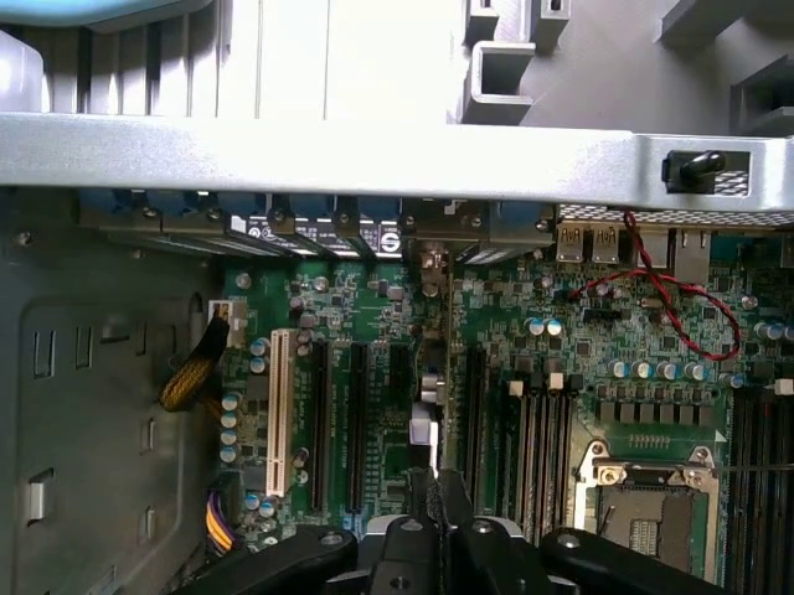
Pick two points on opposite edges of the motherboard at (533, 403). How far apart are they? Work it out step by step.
True size ≈ 27.3 cm
Opposite edges: (224, 395), (733, 409)
Size in pixels = √((733 - 224)² + (409 - 395)²) = 509 px
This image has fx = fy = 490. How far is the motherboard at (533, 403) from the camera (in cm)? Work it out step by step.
Depth = focal length · true size / size in pixels = 490 · 27.3 / 509 = 26.3 cm
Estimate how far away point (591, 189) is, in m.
0.11
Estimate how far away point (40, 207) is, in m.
0.14
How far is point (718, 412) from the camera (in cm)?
26.0
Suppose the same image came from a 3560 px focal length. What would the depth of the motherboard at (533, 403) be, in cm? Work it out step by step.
Depth = focal length · true size / size in pixels = 3560 · 27.3 / 509 = 190.9 cm
